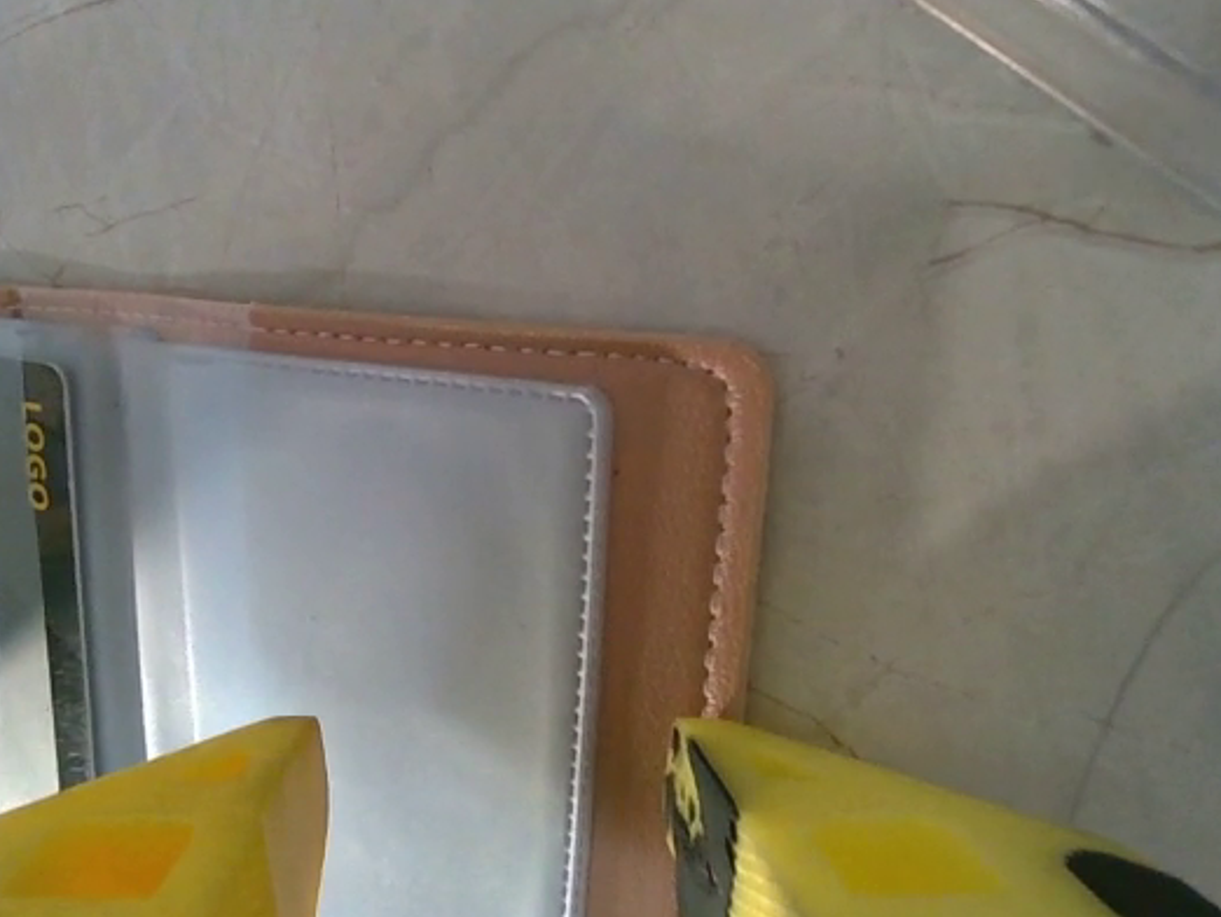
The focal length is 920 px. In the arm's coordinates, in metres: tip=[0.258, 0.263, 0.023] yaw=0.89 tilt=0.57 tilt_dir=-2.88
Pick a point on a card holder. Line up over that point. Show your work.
Card holder: at (688, 398)
Going straight down, the gripper lands at: (549, 713)
Error right in the picture ≈ 0.016 m
Error up in the picture ≈ 0.036 m
Picture right, in the arm's axes = (cos(yaw), sin(yaw)) = (cos(0.89), sin(0.89)) = (0.629, 0.777)
Picture up, in the arm's axes = (-sin(yaw), cos(yaw)) = (-0.777, 0.629)
Move = error right × picture right + error up × picture up = 0.016 × (0.629, 0.777) + 0.036 × (-0.777, 0.629) = (-0.018, 0.035) m
New position = tip + move = (0.258, 0.263) + (-0.018, 0.035) = (0.240, 0.298) m
Distance to move = √((-0.018)² + 0.035²) = 0.039 m
Lined up before the move (within 0.02 m)? 0.039 ≥ 0.02, so no
